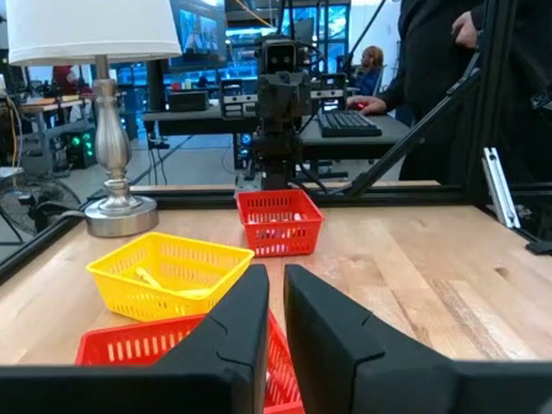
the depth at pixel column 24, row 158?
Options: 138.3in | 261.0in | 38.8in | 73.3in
138.3in
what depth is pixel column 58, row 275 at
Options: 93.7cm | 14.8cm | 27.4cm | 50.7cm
50.7cm
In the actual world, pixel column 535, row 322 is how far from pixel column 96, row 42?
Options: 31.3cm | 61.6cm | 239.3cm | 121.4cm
61.6cm
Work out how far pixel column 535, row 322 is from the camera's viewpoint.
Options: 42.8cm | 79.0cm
42.8cm
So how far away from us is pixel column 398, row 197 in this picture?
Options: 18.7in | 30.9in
30.9in
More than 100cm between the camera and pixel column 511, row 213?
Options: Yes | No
No
